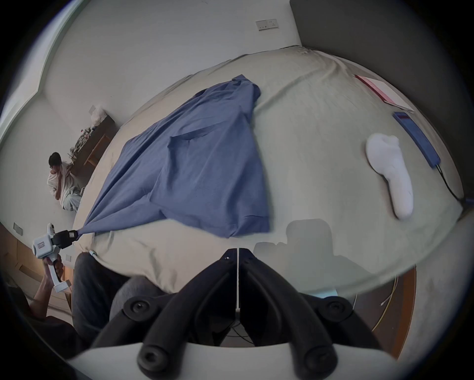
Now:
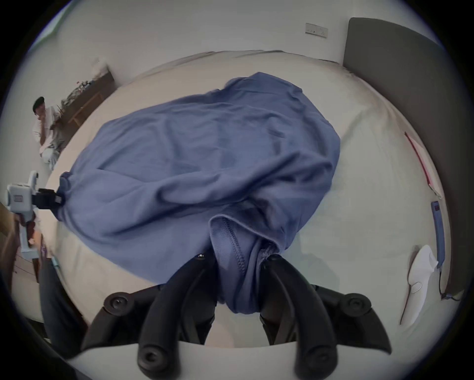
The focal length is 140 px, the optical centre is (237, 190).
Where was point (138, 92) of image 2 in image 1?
[141, 123]
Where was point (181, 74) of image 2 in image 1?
[170, 101]
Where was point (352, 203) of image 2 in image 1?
[275, 128]
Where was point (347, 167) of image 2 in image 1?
[273, 113]
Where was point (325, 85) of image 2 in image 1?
[272, 71]
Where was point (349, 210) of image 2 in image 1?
[273, 131]
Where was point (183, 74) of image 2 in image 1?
[171, 100]
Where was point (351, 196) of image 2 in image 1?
[275, 125]
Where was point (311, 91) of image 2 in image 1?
[257, 81]
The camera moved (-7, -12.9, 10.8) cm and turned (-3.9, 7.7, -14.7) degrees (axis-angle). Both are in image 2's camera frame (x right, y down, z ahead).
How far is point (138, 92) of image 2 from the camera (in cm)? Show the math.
In image 1: (141, 123)
Lens distortion: too large to triangulate
Depth ≈ 42.9 cm
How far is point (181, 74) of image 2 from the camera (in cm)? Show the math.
In image 1: (170, 101)
Lens distortion: too large to triangulate
Depth ≈ 44.1 cm
